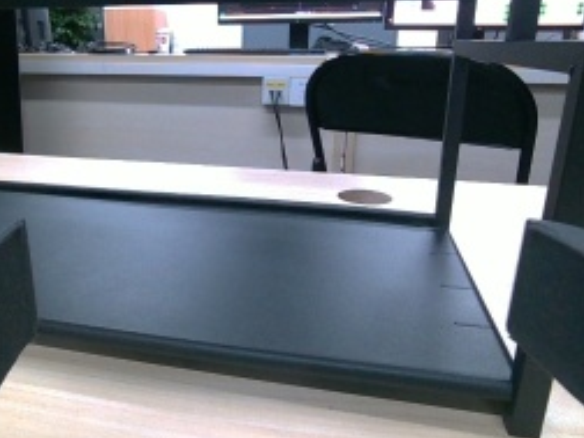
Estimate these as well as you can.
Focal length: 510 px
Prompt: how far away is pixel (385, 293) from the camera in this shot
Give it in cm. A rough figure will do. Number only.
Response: 27

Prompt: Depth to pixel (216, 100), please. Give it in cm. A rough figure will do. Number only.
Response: 160

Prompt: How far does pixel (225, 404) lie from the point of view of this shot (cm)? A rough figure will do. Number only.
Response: 19

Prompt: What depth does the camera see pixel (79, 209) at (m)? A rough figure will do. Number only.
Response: 0.36

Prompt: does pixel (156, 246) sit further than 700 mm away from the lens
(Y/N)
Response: N.

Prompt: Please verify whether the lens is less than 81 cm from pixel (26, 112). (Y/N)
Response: N.

